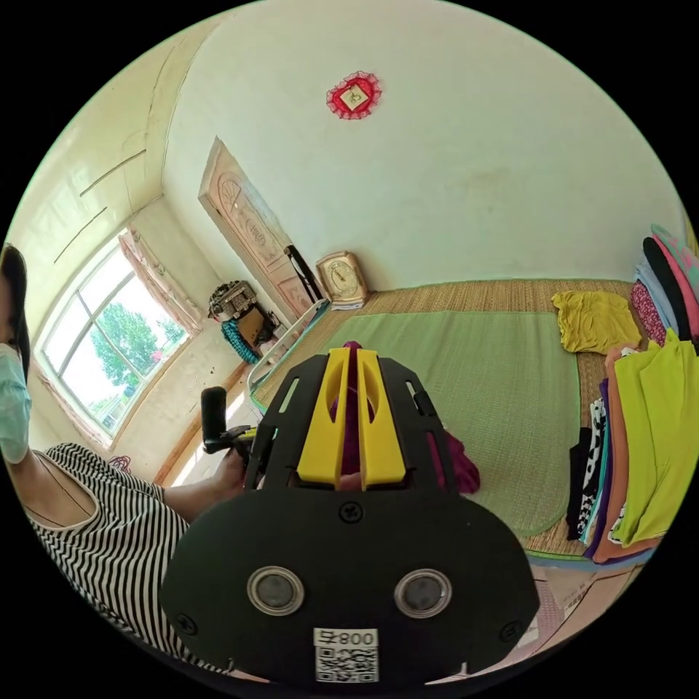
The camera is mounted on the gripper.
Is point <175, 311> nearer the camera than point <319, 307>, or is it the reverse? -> The closer one is point <319, 307>.
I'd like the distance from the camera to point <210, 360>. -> Looks like 2.61 m.
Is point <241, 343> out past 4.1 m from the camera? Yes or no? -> no
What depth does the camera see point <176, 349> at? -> Depth: 2.27 m.
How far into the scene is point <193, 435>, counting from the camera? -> Maybe 2.43 m.
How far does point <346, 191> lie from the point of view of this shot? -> 0.84 m, roughly.
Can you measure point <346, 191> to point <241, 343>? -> Estimated: 2.26 m.
